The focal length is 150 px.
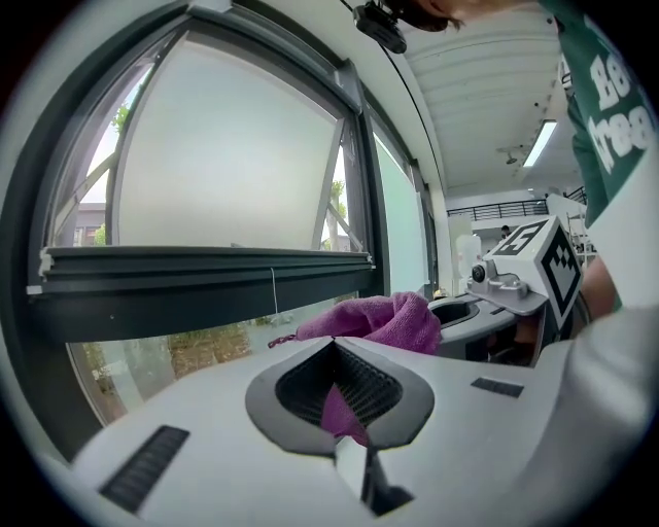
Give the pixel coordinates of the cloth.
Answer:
[387, 318]

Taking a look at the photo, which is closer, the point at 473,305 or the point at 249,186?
the point at 473,305

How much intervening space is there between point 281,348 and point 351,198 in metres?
0.607

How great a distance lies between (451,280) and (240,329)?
294.2cm

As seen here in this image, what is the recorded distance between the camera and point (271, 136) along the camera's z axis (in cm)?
42.4

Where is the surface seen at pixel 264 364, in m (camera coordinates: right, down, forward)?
(-0.033, 0.051, 0.066)

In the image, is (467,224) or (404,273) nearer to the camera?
(404,273)

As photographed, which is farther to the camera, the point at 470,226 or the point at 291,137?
the point at 470,226

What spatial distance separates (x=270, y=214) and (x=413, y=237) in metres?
1.448

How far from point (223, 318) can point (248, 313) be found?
4.3cm

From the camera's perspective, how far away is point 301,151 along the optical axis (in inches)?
20.53

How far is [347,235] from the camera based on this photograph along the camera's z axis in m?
0.605

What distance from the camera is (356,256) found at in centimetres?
48.4

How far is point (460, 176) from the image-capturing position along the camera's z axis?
2.346 metres

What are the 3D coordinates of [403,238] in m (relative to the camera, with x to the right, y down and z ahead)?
(0.593, -0.195, 1.204)

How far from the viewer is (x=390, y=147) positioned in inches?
51.14

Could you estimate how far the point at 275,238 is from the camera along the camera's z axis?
1.652 ft

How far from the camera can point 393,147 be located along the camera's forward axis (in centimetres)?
136.6
